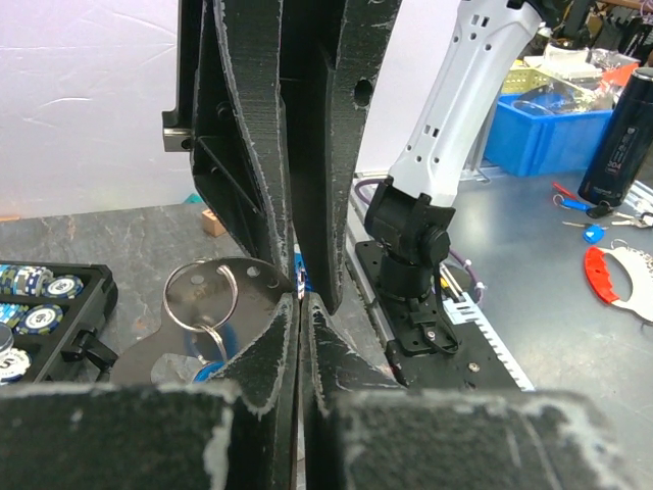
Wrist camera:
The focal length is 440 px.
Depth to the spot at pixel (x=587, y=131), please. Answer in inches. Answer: 31.0 in.
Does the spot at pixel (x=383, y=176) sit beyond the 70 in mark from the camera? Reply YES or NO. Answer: NO.
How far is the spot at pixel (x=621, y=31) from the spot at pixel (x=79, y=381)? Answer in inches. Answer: 176.4 in.
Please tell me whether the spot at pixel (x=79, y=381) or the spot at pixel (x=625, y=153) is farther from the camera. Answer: The spot at pixel (x=625, y=153).
